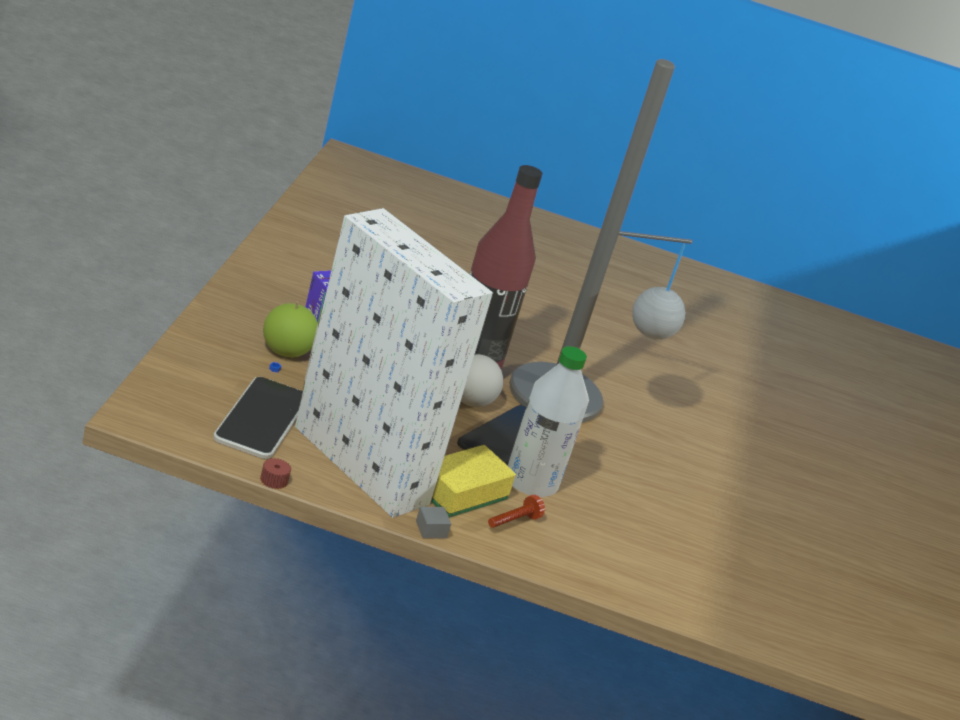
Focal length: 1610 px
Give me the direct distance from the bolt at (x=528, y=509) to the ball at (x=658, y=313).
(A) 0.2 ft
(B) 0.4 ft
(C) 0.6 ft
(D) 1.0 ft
D
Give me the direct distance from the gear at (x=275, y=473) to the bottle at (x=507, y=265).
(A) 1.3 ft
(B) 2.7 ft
A
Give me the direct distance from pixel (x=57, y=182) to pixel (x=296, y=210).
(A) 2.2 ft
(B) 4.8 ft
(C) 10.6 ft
B
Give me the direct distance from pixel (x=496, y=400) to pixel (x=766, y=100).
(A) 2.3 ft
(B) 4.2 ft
A
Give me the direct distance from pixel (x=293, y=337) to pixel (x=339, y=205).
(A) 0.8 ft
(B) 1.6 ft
B
